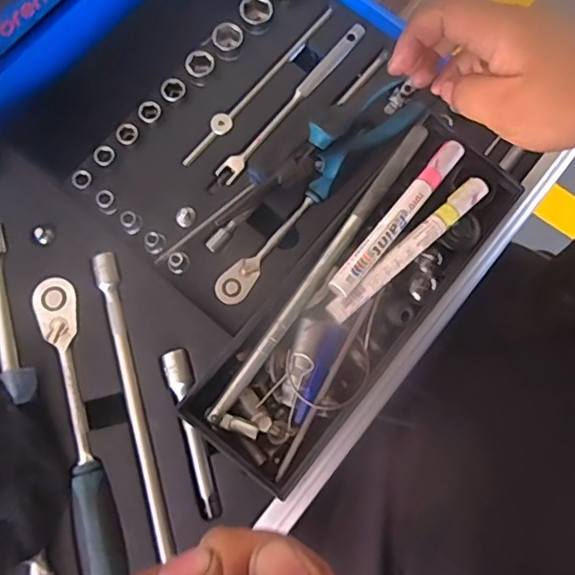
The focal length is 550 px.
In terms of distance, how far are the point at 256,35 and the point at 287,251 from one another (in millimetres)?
197

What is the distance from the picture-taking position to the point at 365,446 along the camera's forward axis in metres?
0.44

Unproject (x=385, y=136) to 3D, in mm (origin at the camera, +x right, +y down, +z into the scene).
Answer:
(79, -121, 445)

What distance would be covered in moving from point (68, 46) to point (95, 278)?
236 mm

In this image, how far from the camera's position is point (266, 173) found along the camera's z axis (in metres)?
0.43

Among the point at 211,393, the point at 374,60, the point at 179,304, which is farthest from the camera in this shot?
the point at 374,60

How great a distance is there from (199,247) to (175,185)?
5.7 centimetres

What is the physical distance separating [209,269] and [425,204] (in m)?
0.17

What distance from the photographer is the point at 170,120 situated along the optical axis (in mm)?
466

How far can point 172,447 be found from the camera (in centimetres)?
40.8

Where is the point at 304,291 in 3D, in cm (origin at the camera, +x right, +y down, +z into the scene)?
(1.2, 0.2, 38.3)

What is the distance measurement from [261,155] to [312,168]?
0.05 m

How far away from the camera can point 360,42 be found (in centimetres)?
48.4

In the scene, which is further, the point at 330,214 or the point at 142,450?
the point at 330,214

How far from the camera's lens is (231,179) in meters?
0.46

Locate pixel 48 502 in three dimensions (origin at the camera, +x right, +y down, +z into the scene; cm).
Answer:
(-16.8, 15.2, 39.2)

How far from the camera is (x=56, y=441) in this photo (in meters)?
0.40

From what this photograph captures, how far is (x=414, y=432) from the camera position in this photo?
0.42 metres

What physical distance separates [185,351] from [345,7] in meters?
0.33

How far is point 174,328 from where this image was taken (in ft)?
1.39

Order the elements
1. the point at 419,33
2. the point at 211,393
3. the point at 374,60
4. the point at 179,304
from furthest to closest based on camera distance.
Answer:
the point at 374,60 → the point at 179,304 → the point at 211,393 → the point at 419,33

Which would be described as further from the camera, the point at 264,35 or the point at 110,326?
the point at 264,35

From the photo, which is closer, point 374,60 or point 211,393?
point 211,393
